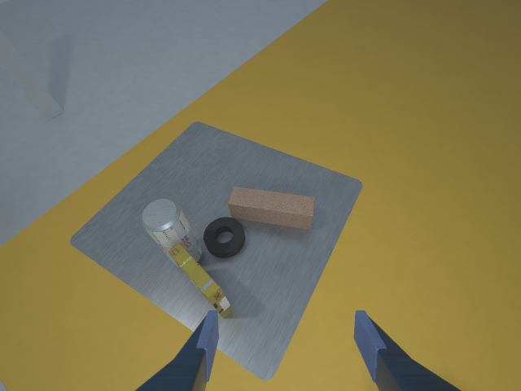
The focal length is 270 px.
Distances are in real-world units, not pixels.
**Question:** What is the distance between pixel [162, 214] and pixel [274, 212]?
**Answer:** Approximately 183 millimetres

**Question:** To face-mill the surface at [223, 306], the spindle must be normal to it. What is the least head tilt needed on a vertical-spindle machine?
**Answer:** Approximately 90 deg

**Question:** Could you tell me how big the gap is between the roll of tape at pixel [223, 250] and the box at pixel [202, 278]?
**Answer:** Approximately 35 millimetres

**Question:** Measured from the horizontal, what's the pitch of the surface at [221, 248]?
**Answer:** Approximately 0 deg

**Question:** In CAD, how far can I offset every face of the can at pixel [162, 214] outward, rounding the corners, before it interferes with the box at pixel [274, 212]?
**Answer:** Approximately 74 millimetres

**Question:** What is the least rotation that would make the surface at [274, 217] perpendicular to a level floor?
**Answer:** Approximately 0 deg

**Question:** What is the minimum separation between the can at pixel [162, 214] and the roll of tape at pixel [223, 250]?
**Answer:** Approximately 8 millimetres

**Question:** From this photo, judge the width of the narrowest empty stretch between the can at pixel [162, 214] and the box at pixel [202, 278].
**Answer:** Approximately 14 millimetres

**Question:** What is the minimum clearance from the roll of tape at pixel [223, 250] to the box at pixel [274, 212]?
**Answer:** Approximately 10 millimetres

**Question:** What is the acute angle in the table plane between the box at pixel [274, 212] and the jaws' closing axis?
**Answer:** Approximately 12 deg

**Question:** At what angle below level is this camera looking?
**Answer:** Approximately 54 deg

